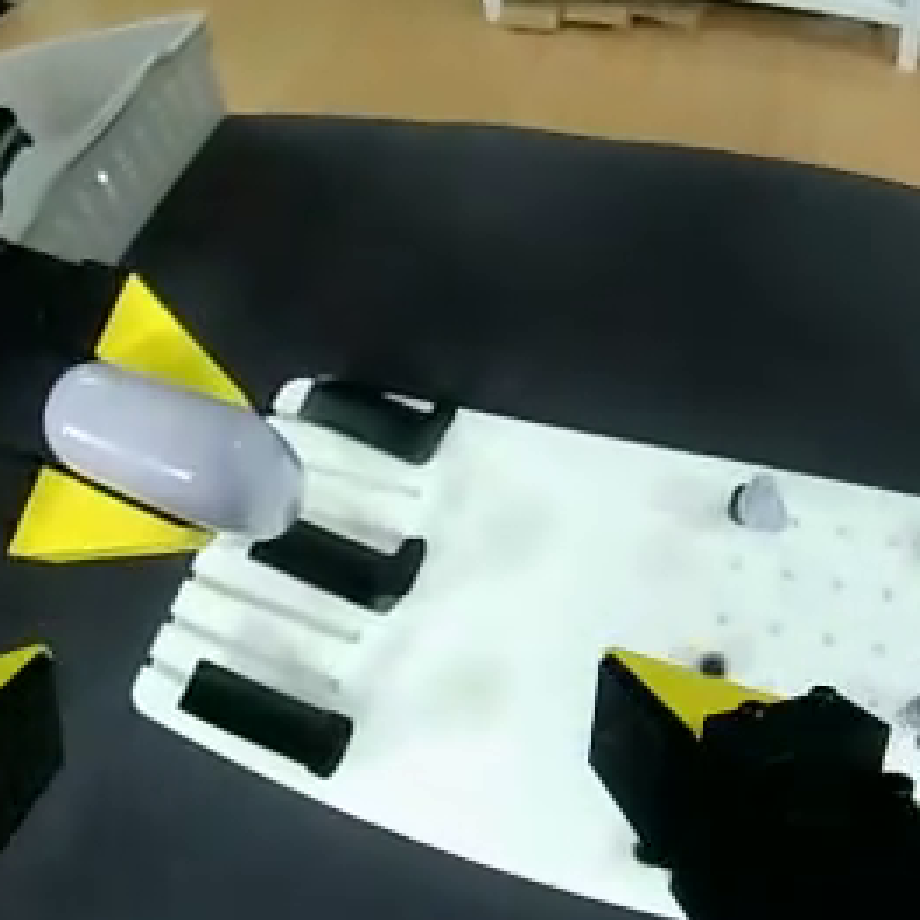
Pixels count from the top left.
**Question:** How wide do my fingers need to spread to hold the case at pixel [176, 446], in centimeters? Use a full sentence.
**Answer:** The breadth of the case at pixel [176, 446] is about 2.3 centimeters.

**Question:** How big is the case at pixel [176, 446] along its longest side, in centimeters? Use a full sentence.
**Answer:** The overall length of the case at pixel [176, 446] works out to 5.1 centimeters.

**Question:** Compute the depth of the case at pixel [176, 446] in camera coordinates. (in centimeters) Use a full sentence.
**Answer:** The case at pixel [176, 446] lies at roughly 12.8 centimeters from the camera.

